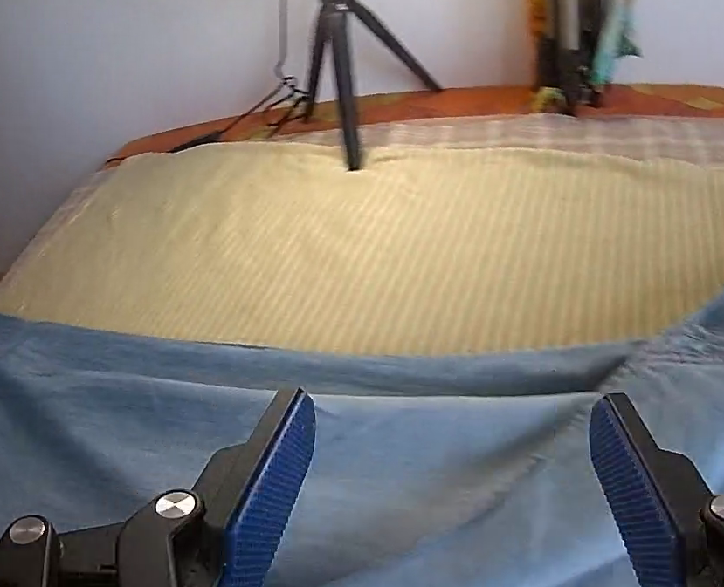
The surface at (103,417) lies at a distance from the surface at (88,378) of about 46 millimeters.
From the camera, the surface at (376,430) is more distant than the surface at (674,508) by 221 millimeters.
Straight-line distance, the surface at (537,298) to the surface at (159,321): 289 millimeters.
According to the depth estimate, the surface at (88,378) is 385 millimeters from the camera.
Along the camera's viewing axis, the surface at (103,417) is 354 millimeters out.
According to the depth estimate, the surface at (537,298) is 335 millimeters from the camera.
